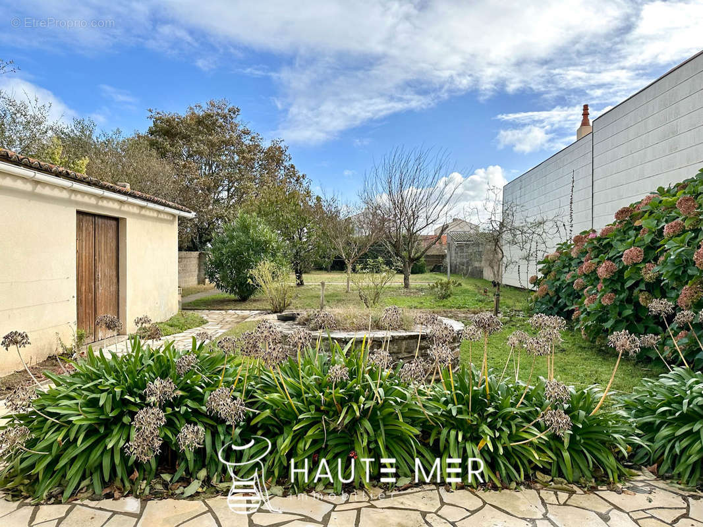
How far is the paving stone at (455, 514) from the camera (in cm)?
214.5
